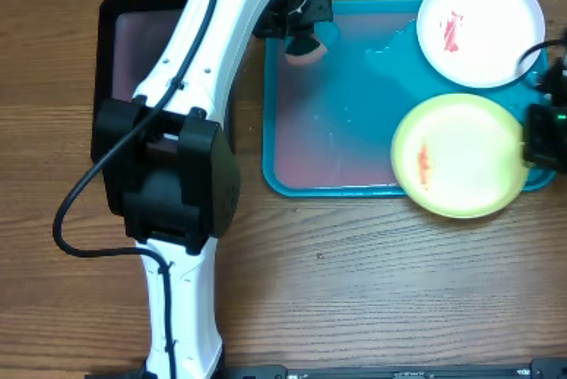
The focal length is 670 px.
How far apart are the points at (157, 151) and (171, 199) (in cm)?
5.0
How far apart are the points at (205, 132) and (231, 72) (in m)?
0.083
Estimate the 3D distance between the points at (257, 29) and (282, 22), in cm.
3.0
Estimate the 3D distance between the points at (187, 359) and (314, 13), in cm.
38.8
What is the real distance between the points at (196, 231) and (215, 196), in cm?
4.2
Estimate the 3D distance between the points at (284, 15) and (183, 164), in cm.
29.0
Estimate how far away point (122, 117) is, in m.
0.495
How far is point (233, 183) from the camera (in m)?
0.560
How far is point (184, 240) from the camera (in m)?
0.548
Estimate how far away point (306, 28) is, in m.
0.783
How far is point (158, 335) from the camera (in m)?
0.631
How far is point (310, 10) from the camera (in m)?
0.766
